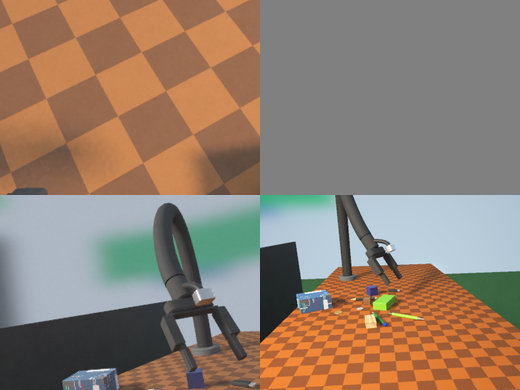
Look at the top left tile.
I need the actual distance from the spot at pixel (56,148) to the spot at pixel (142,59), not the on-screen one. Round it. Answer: approximately 7 cm
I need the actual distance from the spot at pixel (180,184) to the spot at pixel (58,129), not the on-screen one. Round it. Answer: approximately 8 cm
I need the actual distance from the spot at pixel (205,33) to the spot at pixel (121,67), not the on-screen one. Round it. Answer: approximately 6 cm
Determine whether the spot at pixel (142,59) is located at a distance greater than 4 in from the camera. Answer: yes
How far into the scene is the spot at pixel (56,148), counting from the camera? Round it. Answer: approximately 19 cm
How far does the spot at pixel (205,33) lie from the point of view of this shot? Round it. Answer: approximately 20 cm
